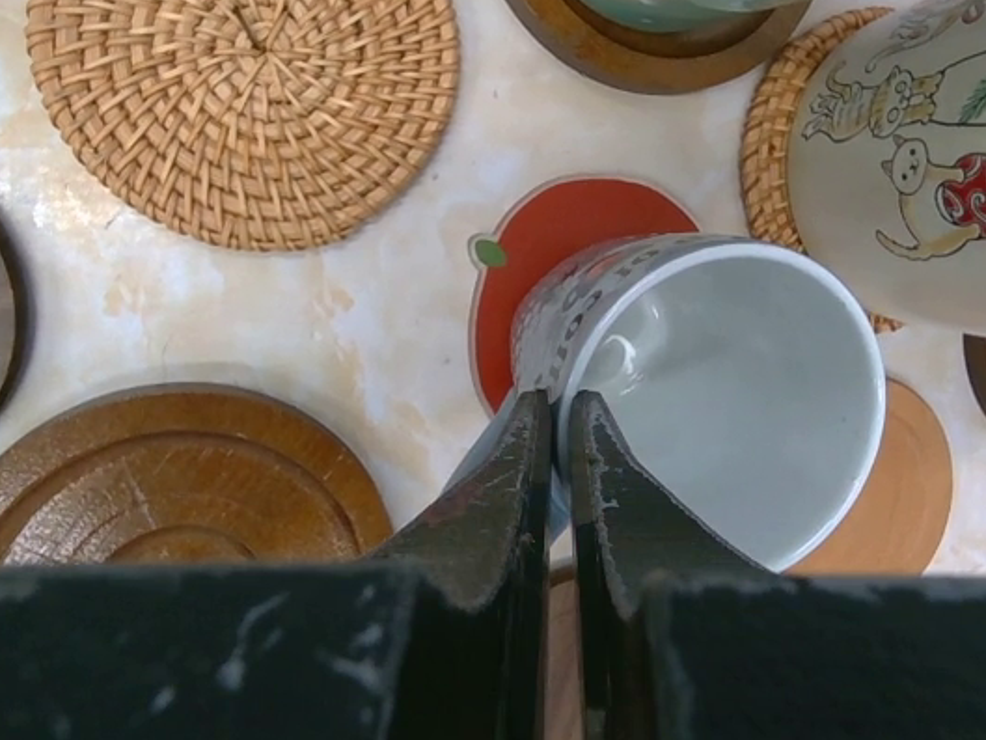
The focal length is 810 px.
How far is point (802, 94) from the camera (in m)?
0.253
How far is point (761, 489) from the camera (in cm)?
17.7
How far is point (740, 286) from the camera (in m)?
0.173
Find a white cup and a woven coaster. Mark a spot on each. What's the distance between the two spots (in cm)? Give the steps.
White cup: at (705, 325), depth ~ 19.5 cm
Woven coaster: at (243, 53), depth ~ 19.6 cm
Difference across the image ~ 13.1 cm
Depth difference = 19.6 - 19.5 = 0.1 cm
Straight-line distance = sqrt(difference across the image**2 + depth difference**2) = sqrt(13.1**2 + 0.1**2) = 13.1 cm
